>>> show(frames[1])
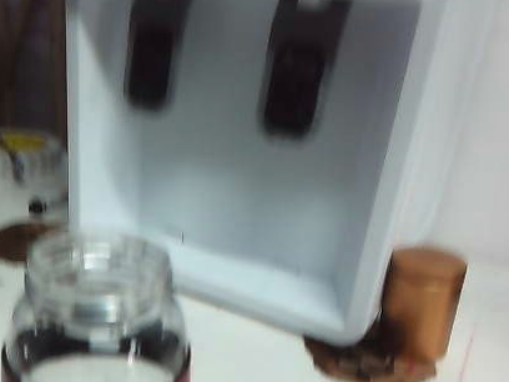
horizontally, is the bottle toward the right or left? Left.
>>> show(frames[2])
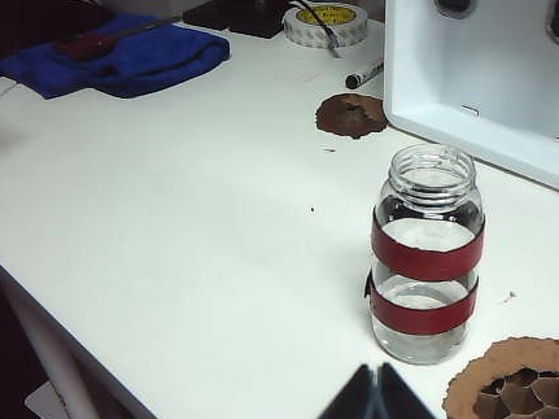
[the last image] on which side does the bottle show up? Right.
